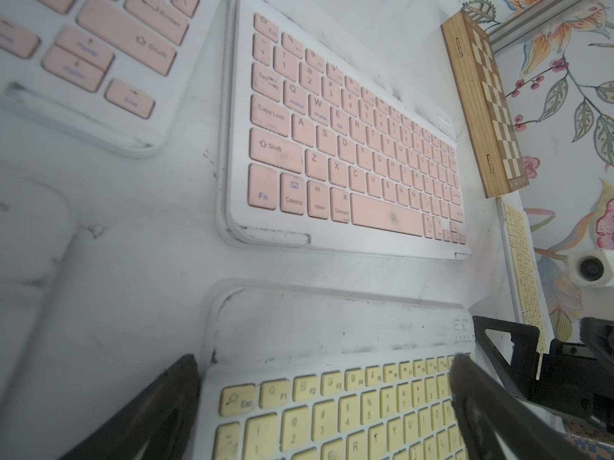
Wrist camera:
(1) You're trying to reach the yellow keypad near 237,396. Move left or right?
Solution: Confirmed: left.
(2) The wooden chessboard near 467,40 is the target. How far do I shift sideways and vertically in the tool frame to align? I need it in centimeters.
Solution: Move the gripper 19.1 centimeters right and 13.8 centimeters up.
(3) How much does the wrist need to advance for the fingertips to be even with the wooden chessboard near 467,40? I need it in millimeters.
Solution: I'd say 350 millimeters.
